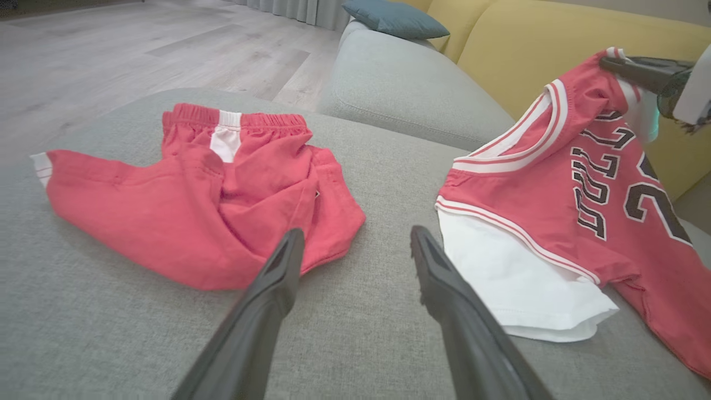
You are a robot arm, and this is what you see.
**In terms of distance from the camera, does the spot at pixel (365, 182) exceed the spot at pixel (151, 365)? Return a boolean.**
true

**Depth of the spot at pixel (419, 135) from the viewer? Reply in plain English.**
23.3 inches, roughly.

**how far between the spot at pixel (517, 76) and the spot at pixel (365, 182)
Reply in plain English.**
Roughly 35.7 inches.

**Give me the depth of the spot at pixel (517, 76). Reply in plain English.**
It's roughly 34.7 inches from the lens.

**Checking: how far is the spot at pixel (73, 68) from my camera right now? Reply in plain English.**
Estimated at 41.4 inches.

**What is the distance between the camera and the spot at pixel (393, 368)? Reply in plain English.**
Roughly 6.2 inches.

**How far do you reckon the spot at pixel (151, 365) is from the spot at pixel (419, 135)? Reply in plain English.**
It's about 22.6 inches.

